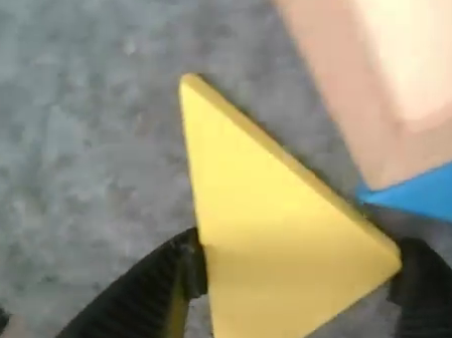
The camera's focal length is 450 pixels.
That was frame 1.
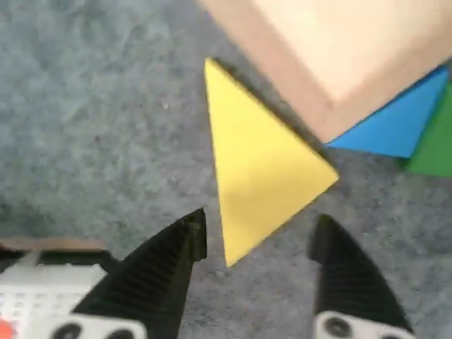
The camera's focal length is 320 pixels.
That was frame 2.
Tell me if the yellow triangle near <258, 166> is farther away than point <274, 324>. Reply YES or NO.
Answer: NO.
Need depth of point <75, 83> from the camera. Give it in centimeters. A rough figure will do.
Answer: Roughly 12 cm.
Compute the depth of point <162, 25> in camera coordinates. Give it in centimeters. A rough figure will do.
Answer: That's 11 cm.
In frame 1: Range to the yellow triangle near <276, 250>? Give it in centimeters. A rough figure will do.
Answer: The yellow triangle near <276, 250> sits about 11 cm away.
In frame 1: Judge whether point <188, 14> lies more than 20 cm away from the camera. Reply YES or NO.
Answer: NO.
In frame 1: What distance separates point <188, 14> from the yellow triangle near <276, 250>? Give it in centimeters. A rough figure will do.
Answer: approx 6 cm
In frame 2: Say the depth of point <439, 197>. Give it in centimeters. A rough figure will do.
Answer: Roughly 14 cm from the viewpoint.
